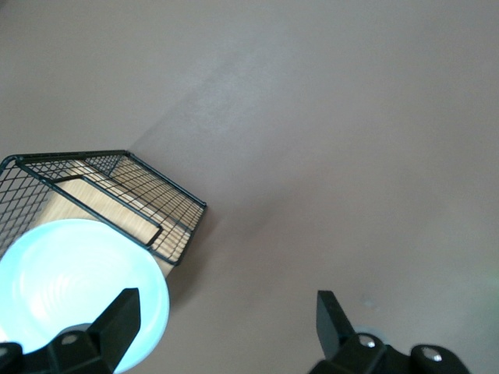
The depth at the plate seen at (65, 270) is 0.337 m.
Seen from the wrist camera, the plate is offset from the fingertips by 0.198 m left.
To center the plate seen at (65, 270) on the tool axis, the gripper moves 0.198 m left and 0.053 m down.
